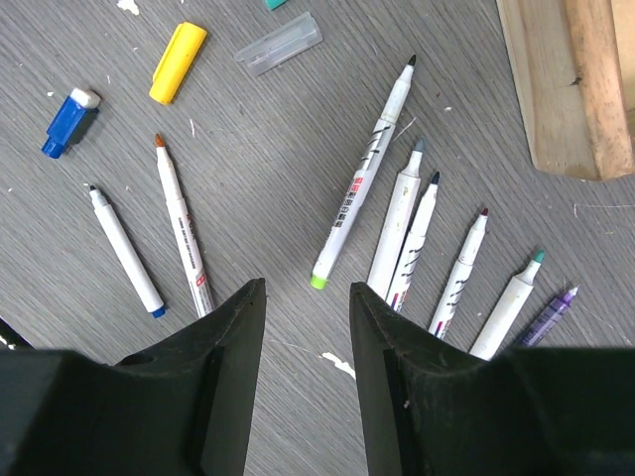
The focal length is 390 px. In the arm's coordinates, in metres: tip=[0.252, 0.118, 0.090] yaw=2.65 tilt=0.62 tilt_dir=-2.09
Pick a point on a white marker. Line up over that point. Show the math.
White marker: at (104, 212)
Going straight down, the gripper lands at: (305, 238)
Offset right in the image ~ -0.113 m
Offset up in the image ~ 0.018 m
Image right, in the arm's axes = (cos(yaw), sin(yaw)) = (cos(2.65), sin(2.65)) = (-0.882, 0.472)
Image up, in the arm's axes = (-sin(yaw), cos(yaw)) = (-0.472, -0.882)
Move = offset right * image right + offset up * image up = -0.113 * (-0.882, 0.472) + 0.018 * (-0.472, -0.882) = (0.091, -0.069) m
Goal = tip + move = (0.252, 0.118) + (0.091, -0.069) = (0.343, 0.049) m
Distance to move = sqrt(0.091**2 + (-0.069)**2) = 0.114 m
Lined up to begin with (within 0.02 m)? 0.114 >= 0.02, so no
